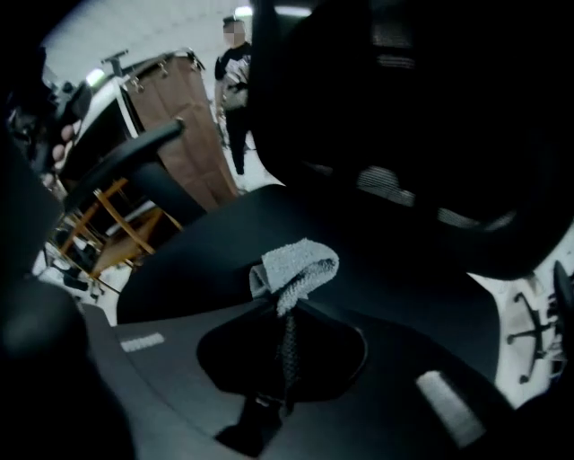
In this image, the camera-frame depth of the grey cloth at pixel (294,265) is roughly 103 millimeters.
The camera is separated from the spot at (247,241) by 200 millimeters.
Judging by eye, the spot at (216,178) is 643 millimeters from the camera.
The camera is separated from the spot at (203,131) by 470 millimeters.
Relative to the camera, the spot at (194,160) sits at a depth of 540 millimeters.
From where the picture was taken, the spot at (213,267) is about 172 millimeters away.
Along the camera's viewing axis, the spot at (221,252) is 187 millimeters out.
